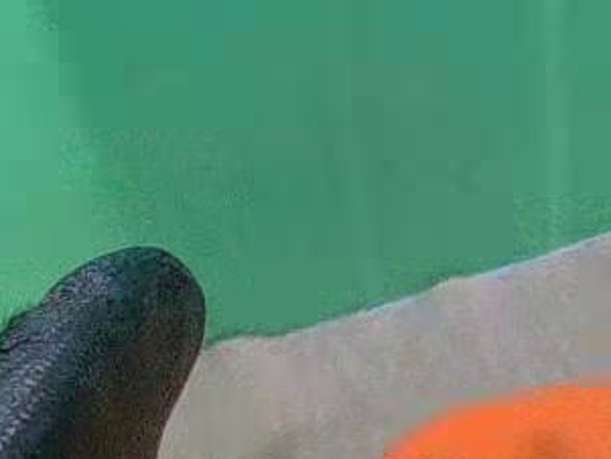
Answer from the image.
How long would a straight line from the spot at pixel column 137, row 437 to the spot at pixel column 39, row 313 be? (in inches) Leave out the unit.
0.6
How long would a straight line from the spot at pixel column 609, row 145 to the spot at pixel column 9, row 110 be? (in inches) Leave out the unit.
8.6
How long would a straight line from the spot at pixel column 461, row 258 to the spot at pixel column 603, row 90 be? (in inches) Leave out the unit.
3.4
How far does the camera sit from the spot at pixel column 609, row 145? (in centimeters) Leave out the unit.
32.0
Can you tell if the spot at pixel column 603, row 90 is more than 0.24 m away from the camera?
Yes
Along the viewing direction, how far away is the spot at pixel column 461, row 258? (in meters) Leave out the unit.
0.331
